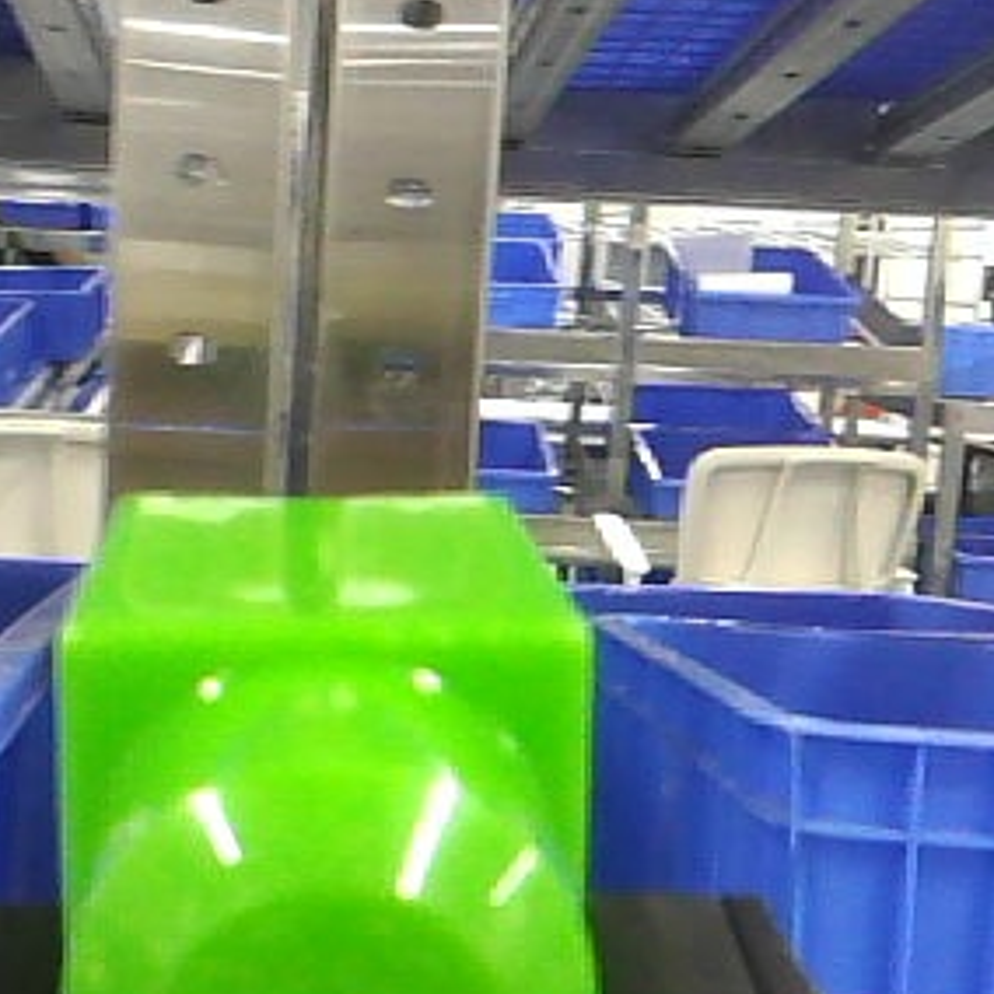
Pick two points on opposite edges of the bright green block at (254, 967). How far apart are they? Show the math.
True size: about 2.8 cm
Edge pixels: (68, 967), (589, 967)
Apparent size = 589 - 68 = 521 px
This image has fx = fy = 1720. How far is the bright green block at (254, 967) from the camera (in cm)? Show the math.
Depth = focal length * true size / apparent size = 1720 * 2.8 / 521 = 9.2 cm
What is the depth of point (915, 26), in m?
0.941
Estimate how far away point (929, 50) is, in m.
0.996
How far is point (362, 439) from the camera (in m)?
0.589
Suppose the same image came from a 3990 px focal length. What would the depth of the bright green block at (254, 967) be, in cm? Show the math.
Depth = focal length * true size / apparent size = 3990 * 2.8 / 521 = 21.4 cm
